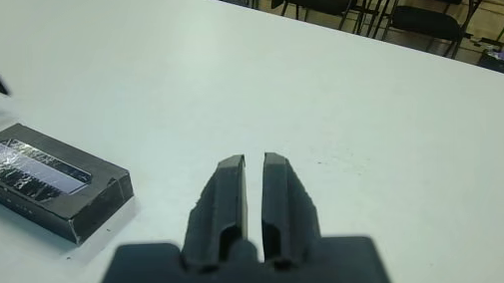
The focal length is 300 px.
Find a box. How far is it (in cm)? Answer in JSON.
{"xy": [64, 188], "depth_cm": 20.1}
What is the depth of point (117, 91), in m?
0.344
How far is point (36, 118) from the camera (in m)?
0.292
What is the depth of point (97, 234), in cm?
20.5
